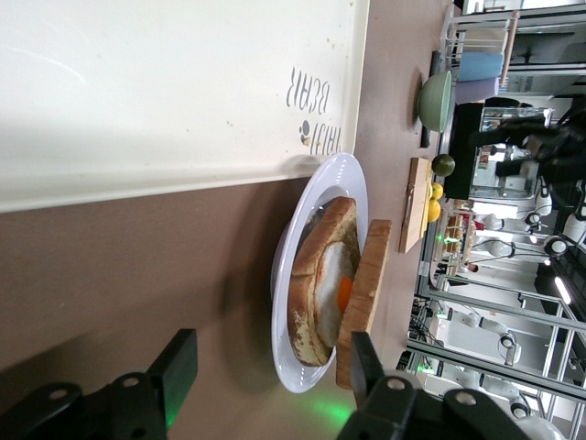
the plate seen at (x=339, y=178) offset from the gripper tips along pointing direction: 168 millimetres.
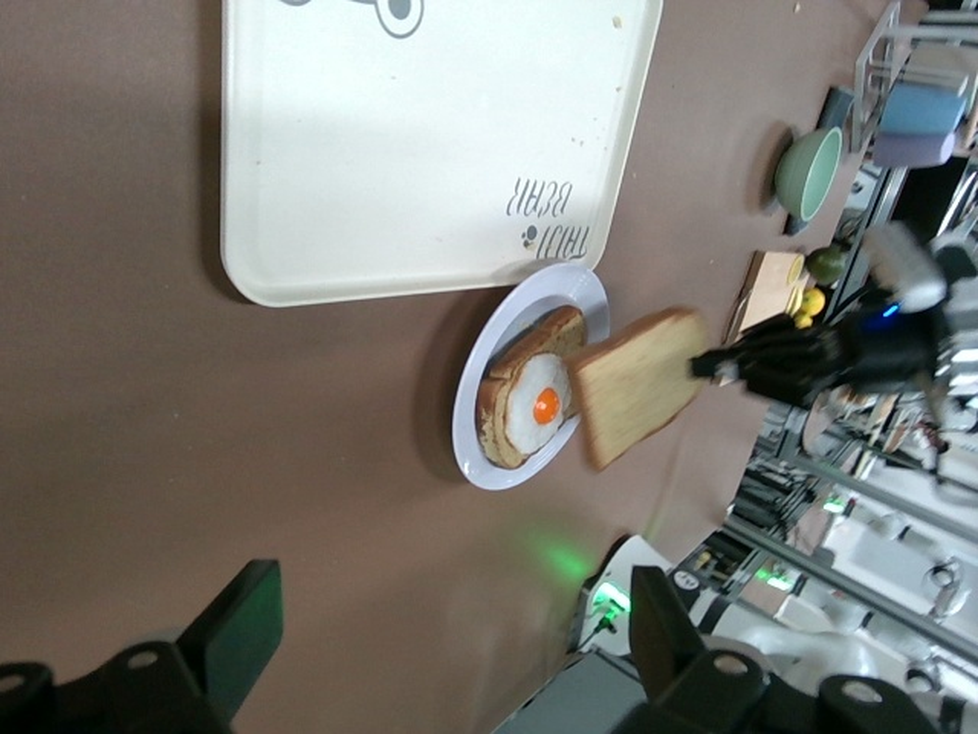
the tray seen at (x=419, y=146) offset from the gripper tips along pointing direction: 236 millimetres.
